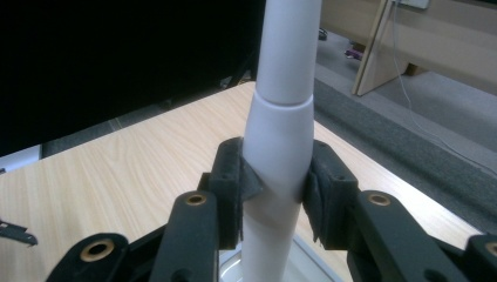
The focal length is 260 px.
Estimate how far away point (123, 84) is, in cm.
60.6
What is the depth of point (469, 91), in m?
1.870
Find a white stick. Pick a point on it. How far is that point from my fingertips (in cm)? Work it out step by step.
Where the fingertips would meet: pixel (268, 160), depth ≈ 11.2 cm
White stick: pixel (278, 138), depth ≈ 8.0 cm
Forward = object depth - fingertip depth = 8.0 - 11.2 = -3.2 cm
Right of the fingertips ≈ 0.1 cm
Down from the fingertips ≈ -0.9 cm
Straight-line distance = √(forward² + right² + down²) = √((-3.2)² + 0.1² + (-0.9)²) = 3.3 cm
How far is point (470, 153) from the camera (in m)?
1.414
